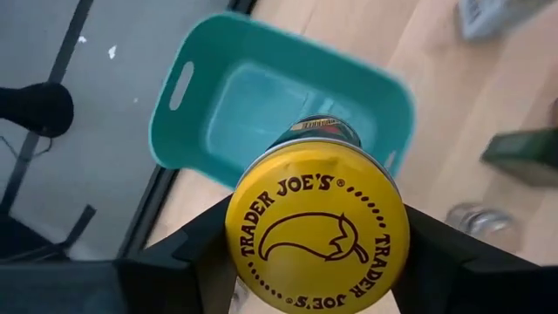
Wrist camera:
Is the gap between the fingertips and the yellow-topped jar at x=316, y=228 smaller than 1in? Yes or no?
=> no
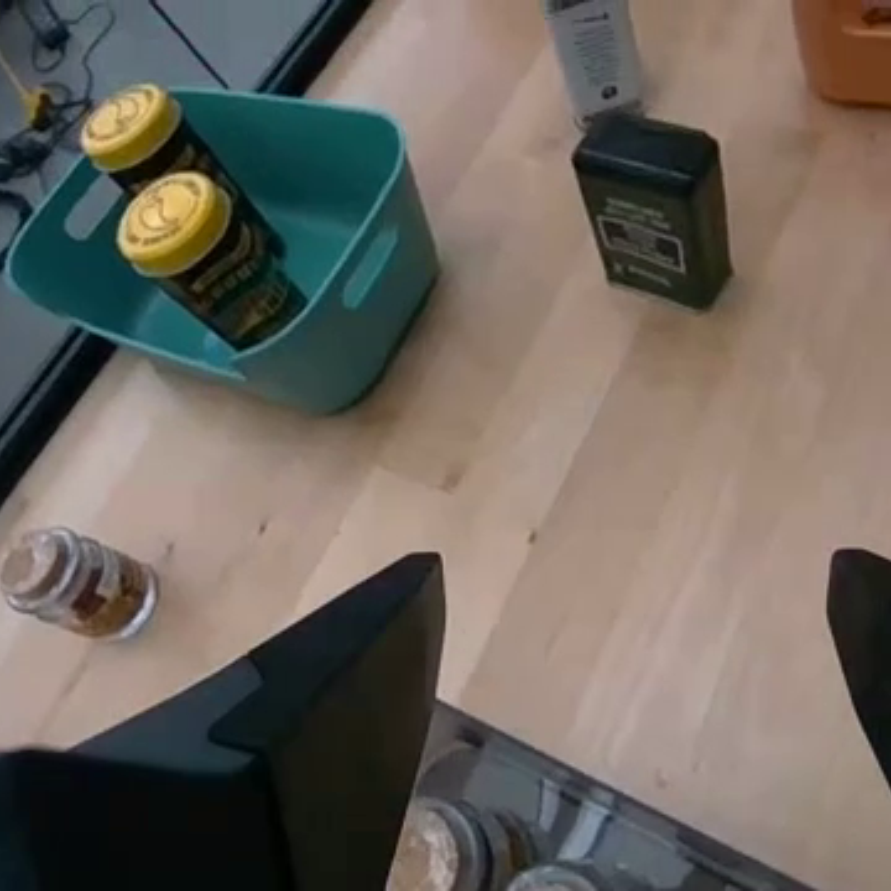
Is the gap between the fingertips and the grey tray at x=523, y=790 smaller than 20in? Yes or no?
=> yes
